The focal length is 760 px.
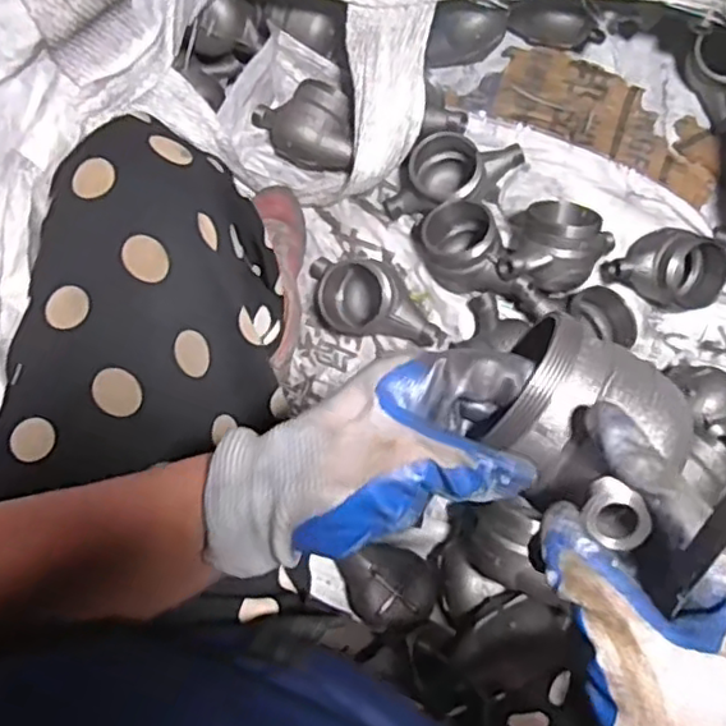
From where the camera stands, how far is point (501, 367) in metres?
0.32

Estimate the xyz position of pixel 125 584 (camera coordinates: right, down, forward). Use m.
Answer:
(-0.096, 0.090, 0.314)

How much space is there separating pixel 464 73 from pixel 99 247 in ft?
2.19

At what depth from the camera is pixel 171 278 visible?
0.43 meters

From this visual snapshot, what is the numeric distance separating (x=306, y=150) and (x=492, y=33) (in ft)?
0.91

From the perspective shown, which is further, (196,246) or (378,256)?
(378,256)

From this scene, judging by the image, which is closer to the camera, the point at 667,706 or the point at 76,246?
the point at 667,706

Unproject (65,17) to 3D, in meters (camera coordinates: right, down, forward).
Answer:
(-0.273, -0.317, 0.694)

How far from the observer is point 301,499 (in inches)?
11.78

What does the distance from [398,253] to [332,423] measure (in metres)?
0.60

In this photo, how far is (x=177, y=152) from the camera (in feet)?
1.46

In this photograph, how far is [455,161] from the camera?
0.89m

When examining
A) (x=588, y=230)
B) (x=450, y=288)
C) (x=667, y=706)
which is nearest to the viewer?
(x=667, y=706)

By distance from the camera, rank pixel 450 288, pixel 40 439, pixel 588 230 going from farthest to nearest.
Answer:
pixel 450 288, pixel 588 230, pixel 40 439

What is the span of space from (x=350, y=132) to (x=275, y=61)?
137 mm

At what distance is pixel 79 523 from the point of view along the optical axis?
319 mm

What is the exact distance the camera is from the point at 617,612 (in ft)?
0.88

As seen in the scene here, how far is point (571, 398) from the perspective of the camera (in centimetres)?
31.4

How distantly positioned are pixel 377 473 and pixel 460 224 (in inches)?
23.26

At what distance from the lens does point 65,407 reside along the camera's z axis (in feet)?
1.37

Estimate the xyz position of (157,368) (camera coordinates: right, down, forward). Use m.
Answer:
(-0.115, 0.003, 0.430)

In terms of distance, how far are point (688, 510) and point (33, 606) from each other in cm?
25.0

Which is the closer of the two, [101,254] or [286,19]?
[101,254]
